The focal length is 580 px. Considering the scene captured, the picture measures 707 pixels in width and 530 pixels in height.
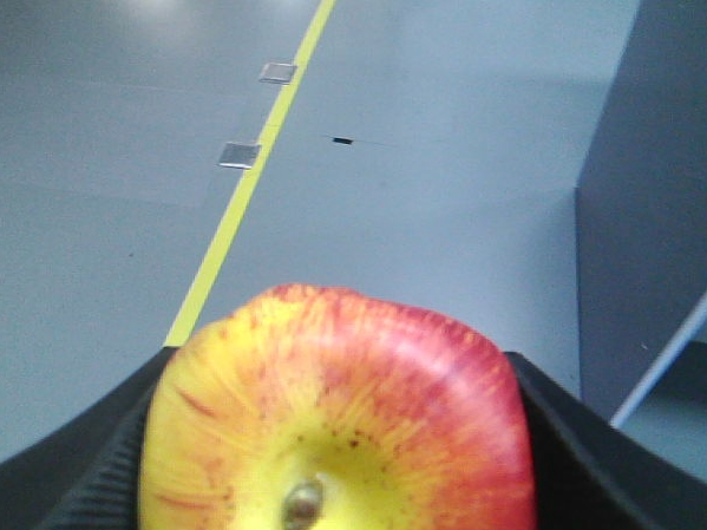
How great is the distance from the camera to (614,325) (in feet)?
3.768

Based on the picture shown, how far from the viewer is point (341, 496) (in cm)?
9.6

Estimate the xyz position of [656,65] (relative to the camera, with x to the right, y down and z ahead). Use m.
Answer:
(0.550, -0.363, 1.063)

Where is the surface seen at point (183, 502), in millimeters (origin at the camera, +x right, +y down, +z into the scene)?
(-26, 36, 91)

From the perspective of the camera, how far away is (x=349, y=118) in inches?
75.90

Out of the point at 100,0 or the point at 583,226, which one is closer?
the point at 583,226

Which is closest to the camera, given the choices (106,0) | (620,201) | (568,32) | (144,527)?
(144,527)

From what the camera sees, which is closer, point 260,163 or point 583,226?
point 583,226

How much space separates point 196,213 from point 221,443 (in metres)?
1.683

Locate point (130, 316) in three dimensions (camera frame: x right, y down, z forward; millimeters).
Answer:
(-573, 133, 1499)

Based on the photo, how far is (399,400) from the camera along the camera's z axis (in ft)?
0.309

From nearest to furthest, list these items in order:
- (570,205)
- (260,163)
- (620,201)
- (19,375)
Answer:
(620,201) → (19,375) → (570,205) → (260,163)

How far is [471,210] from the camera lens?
1658 millimetres

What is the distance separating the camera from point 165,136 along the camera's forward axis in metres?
1.923

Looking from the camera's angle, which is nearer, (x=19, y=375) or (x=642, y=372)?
(x=642, y=372)

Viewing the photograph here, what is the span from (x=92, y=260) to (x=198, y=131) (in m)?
0.570

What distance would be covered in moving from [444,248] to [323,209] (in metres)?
0.368

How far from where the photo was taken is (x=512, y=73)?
2.027 meters

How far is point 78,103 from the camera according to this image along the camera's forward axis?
205.2cm

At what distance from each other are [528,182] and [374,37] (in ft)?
2.995

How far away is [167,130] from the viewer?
6.361ft

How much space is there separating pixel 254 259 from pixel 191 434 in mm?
1521

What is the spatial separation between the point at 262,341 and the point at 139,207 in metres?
1.763
